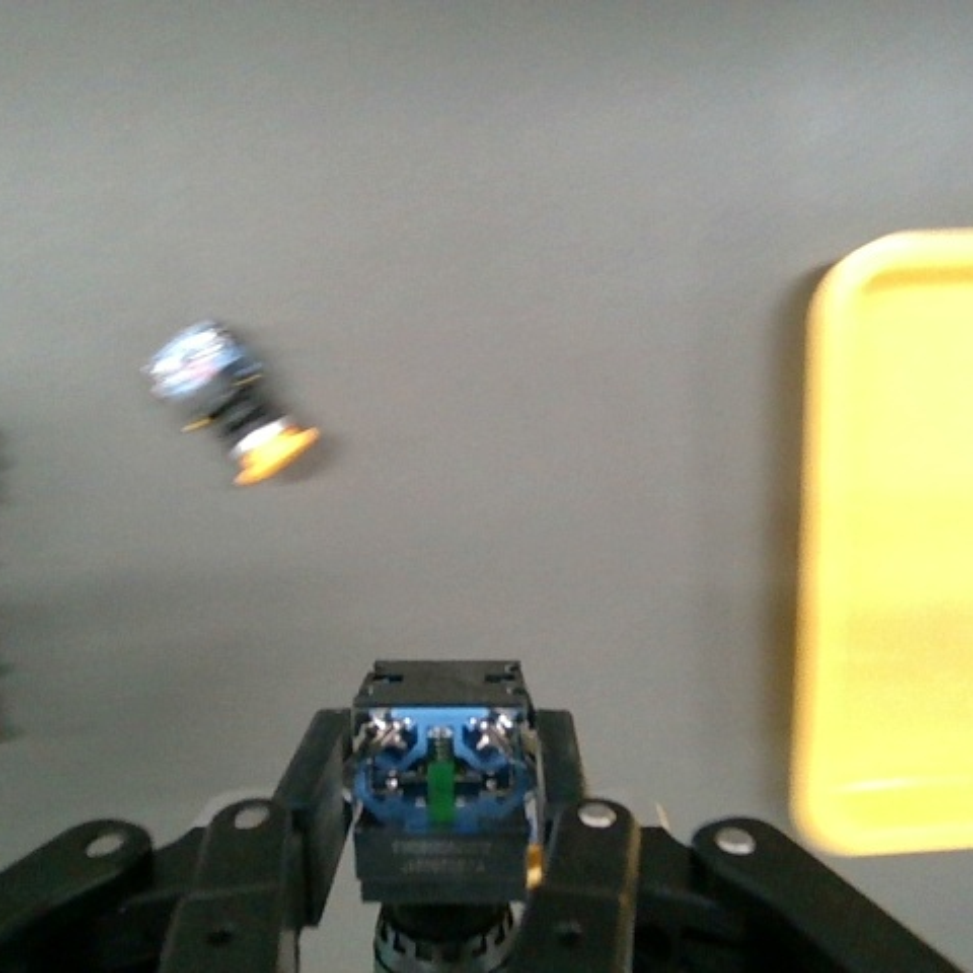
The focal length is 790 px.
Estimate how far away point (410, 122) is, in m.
0.381
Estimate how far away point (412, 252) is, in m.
0.393
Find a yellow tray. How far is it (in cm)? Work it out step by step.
Pixel: (961, 613)
Opposite edges: (956, 232), (956, 846)
Size in pixels = 846 - 232 = 614 px
Real size ≈ 33.3 cm
Distance = focal length × real size / size in pixels = 790 × 33.3 / 614 = 42.8 cm
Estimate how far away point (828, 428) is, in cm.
38.1
